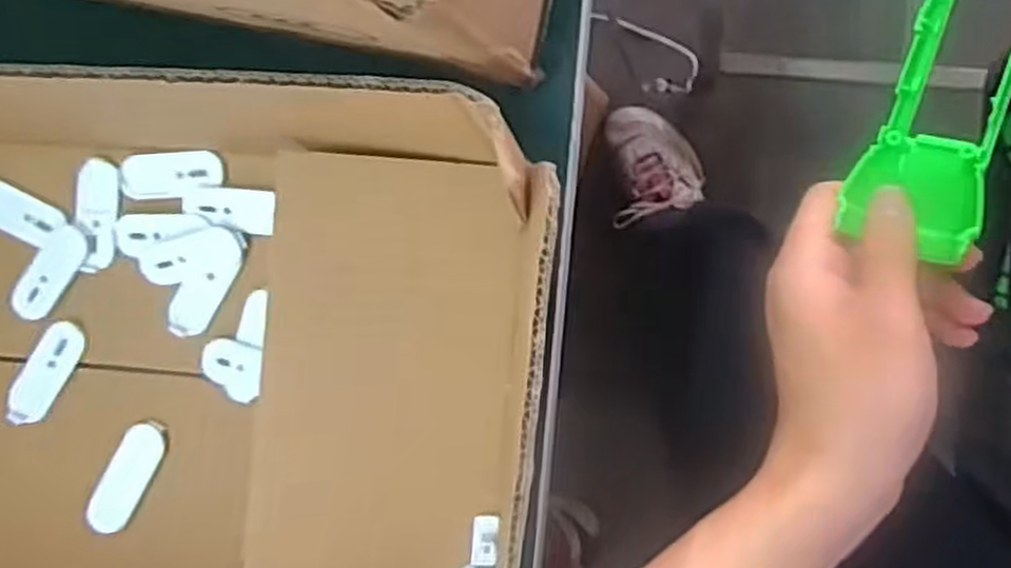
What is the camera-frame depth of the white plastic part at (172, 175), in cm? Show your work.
Opposite edges: (120, 178), (224, 171)
True size parallel to the image plane: about 4.5 cm
Size in pixels = sqrt((224 - 120)^2 + (178 - 171)^2) = 104 px
Focal length: about 810 px
Depth = focal length * true size / size in pixels = 810 * 4.5 / 104 = 35.0 cm
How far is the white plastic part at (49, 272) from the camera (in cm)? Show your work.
Opposite edges: (77, 227), (21, 318)
True size parallel to the image plane: about 4.7 cm
Size in pixels = sqrt((77 - 21)^2 + (318 - 227)^2) = 107 px
Depth = focal length * true size / size in pixels = 810 * 4.7 / 107 = 35.6 cm
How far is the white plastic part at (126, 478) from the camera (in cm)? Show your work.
Opposite edges: (157, 423), (96, 533)
True size parallel to the image plane: about 5.4 cm
Size in pixels = sqrt((157 - 96)^2 + (533 - 423)^2) = 126 px
Depth = focal length * true size / size in pixels = 810 * 5.4 / 126 = 34.7 cm
